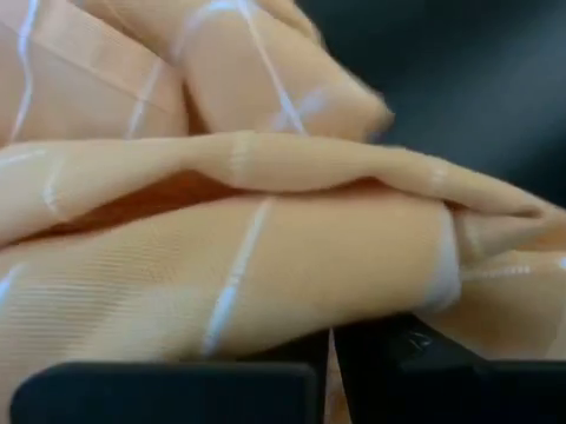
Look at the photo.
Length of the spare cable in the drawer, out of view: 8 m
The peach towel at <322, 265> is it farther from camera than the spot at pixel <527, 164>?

no

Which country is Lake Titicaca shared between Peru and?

Lake Titicaca is shared between Peru and Bolivia.

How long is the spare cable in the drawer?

8 m

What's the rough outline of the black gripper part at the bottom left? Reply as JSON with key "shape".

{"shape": "rounded rectangle"}

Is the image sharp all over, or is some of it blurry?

Parts of it are blurry, including the fabric toward the top.

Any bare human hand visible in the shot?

No, none visible.

